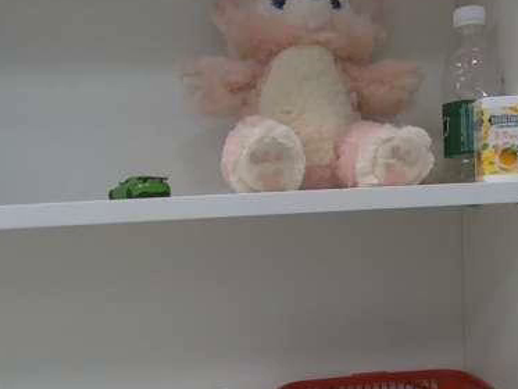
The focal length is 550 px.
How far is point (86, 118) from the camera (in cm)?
64.8
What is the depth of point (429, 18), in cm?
67.5
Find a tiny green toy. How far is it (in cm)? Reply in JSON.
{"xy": [135, 186], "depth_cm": 50.5}
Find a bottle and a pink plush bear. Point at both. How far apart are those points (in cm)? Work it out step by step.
Bottle: at (471, 71), depth ≈ 55.2 cm
Pink plush bear: at (302, 82), depth ≈ 55.5 cm
Gap in the image plane ≈ 17.2 cm
Depth gap = 55.5 - 55.2 = 0.3 cm
Total distance = √(gap in the image plane² + depth gap²) = √(17.2² + 0.3²) = 17.2 cm
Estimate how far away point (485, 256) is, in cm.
64.6
